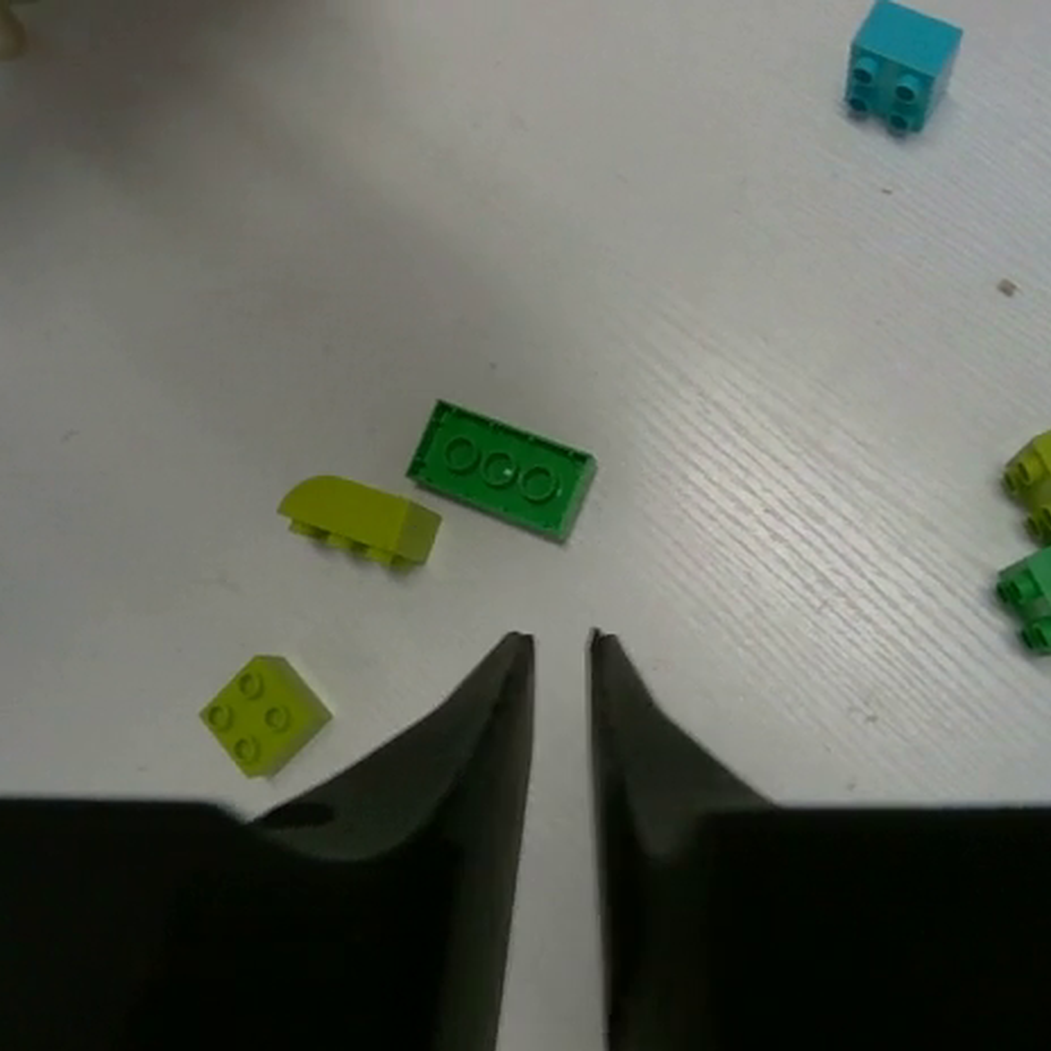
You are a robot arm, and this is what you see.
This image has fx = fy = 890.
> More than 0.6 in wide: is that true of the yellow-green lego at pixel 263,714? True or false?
True.
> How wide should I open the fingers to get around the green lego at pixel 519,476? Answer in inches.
1.3 in.
